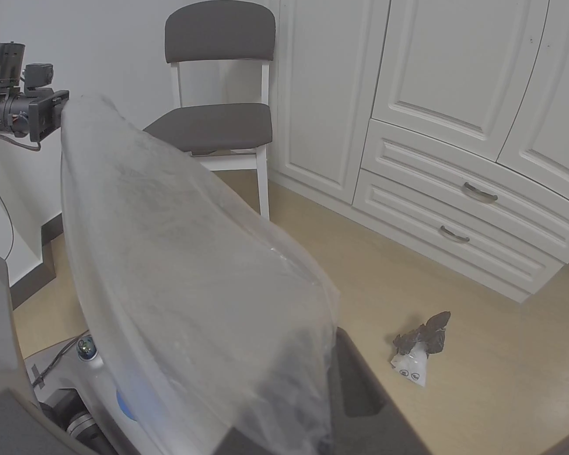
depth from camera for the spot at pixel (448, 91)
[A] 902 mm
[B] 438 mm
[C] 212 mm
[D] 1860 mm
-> B
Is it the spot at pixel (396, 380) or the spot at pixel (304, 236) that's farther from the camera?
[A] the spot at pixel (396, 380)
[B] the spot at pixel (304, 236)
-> B
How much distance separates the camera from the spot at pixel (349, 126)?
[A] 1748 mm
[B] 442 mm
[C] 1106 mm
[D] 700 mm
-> D
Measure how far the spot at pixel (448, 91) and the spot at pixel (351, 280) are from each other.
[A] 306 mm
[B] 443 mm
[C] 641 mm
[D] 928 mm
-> C
